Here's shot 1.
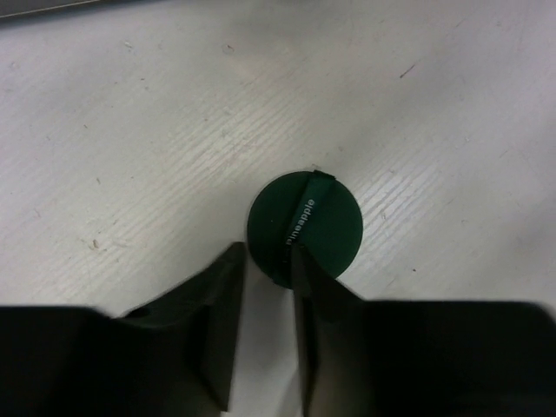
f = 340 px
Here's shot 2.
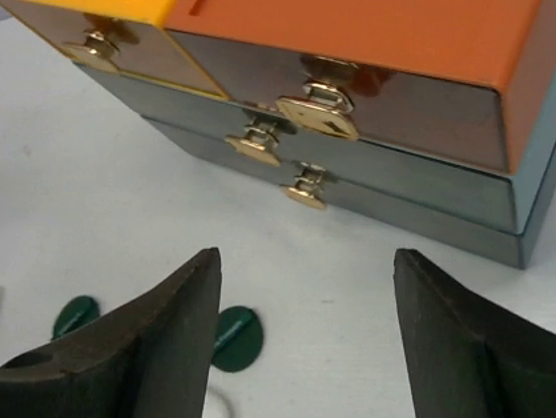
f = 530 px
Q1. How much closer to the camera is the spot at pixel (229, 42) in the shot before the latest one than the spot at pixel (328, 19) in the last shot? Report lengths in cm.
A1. 6.4

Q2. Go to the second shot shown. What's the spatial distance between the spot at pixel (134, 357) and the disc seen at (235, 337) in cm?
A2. 35.4

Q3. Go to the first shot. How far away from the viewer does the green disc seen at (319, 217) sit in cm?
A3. 14.9

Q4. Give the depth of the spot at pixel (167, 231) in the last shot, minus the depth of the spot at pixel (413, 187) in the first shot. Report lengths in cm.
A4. 34.5

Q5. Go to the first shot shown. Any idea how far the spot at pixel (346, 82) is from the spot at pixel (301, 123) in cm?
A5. 2.8

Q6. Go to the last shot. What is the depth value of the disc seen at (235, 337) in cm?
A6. 42.6

